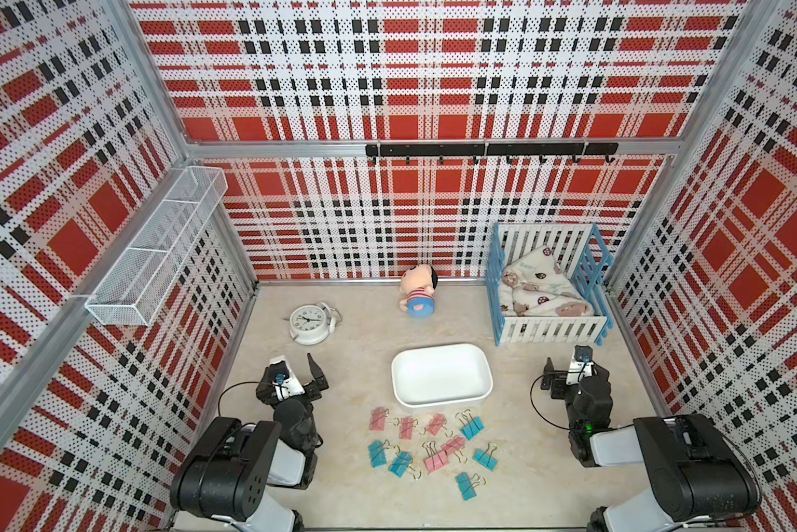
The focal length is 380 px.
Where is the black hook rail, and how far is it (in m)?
(372, 151), 0.899 m
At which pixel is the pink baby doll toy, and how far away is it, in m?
(418, 281), 1.131 m
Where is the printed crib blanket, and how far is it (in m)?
(536, 284), 1.191 m
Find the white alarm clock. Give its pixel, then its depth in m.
(310, 324), 1.073 m
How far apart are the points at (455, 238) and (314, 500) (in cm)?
81.0
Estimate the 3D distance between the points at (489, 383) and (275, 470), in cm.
53.3
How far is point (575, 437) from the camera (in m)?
0.733
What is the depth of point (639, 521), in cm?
56.7
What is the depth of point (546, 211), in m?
1.096
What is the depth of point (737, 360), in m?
0.792
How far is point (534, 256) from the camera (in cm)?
114.7
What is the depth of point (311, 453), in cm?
72.4
